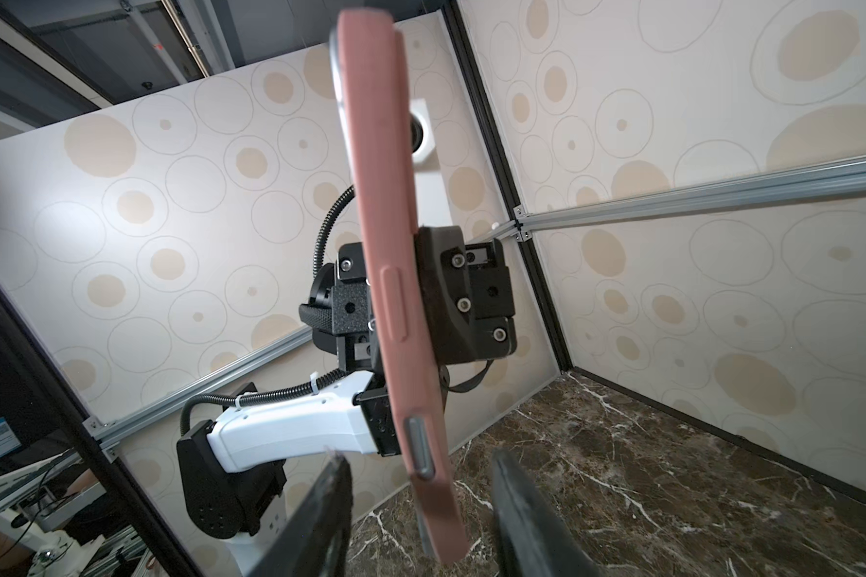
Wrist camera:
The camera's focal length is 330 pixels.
- What would it take, sideways and vertically, for the arm to point at the phone case seen at [389, 247]?
1. left by 0.7cm, down by 6.3cm
2. left by 0.7cm, up by 6.3cm
- 2
